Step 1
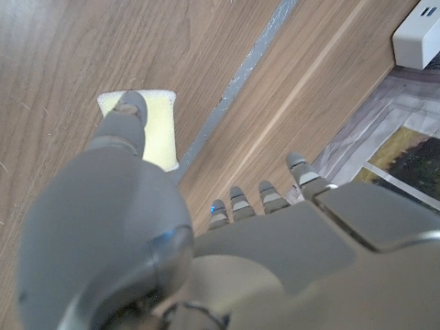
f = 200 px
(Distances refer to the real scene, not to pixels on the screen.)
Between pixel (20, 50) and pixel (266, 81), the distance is twenty-seven centimetres.
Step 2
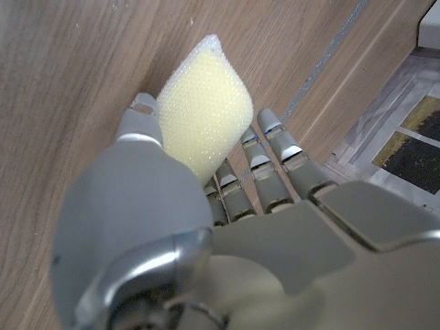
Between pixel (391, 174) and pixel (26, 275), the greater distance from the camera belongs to pixel (391, 174).
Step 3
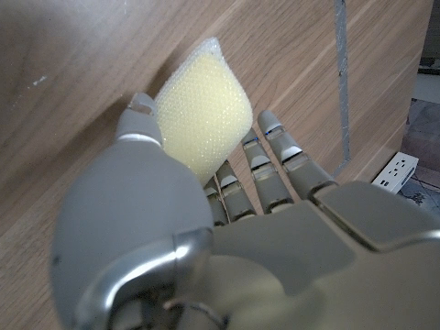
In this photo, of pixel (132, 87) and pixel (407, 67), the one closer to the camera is pixel (132, 87).
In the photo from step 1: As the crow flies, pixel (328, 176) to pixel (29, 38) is forty-seven centimetres.
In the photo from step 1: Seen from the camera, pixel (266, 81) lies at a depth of twenty-nine centimetres.
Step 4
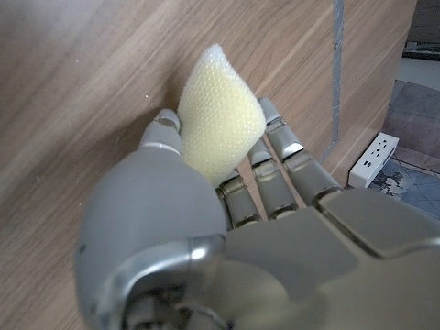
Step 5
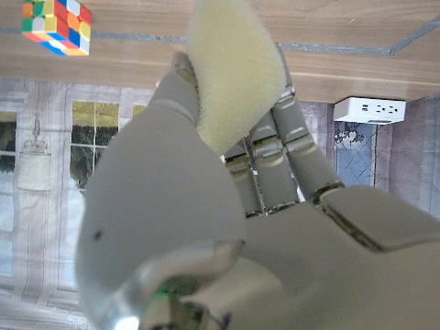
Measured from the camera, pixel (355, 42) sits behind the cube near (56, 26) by eight centimetres.
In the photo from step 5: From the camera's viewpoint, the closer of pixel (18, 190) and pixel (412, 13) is pixel (412, 13).
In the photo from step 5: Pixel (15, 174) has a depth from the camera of sixty-one centimetres.
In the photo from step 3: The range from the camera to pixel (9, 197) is thirteen centimetres.
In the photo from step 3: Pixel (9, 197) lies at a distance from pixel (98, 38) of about twelve centimetres.
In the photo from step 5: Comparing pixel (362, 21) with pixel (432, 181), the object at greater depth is pixel (432, 181).
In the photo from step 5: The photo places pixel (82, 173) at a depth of sixty-one centimetres.
